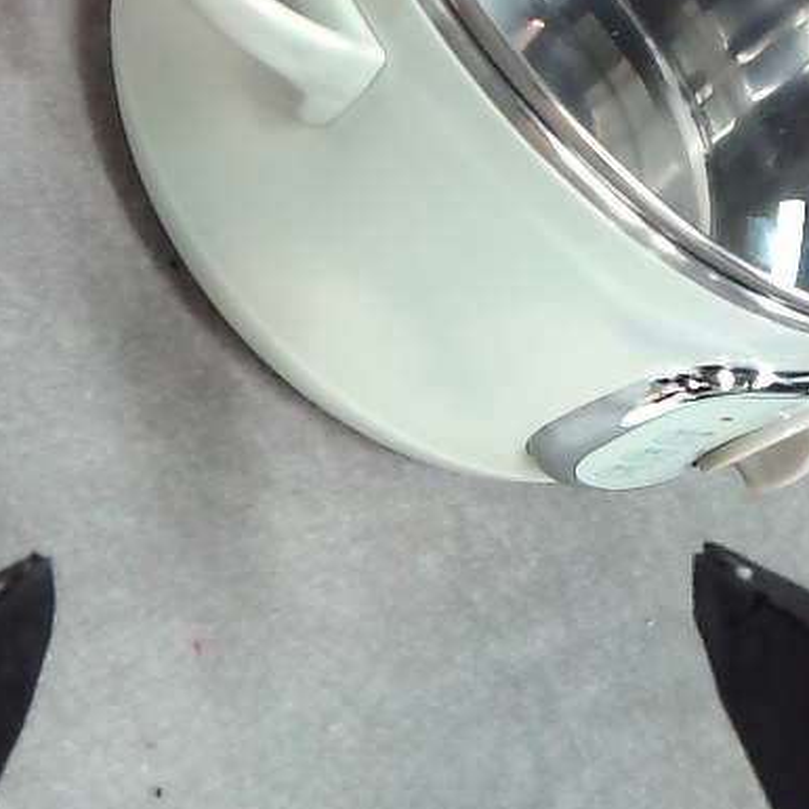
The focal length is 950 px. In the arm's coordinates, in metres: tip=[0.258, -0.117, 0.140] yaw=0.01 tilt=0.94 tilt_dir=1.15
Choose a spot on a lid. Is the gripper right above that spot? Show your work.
Lid: pixel (763, 80)
Going straight down, the gripper lands at: (109, 710)
Gap right in the image ≈ 0.176 m
Gap up in the image ≈ 0.208 m
Image right, in the arm's axes = (cos(yaw), sin(yaw)) = (cos(0.01), sin(0.01)) = (1.000, 0.010)
Image up, in the arm's axes = (-sin(yaw), cos(yaw)) = (-0.010, 1.000)
Move = gap right * image right + gap up * image up = 0.176 * (1.000, 0.010) + 0.208 * (-0.010, 1.000) = (0.174, 0.210) m
Goal = tip + move = (0.258, -0.117) + (0.174, 0.210) = (0.432, 0.093) m
Length of the move = sqrt(0.174^2 + 0.210^2) = 0.273 m
Lined up (within 0.02 m)? 0.273 >= 0.02, so no
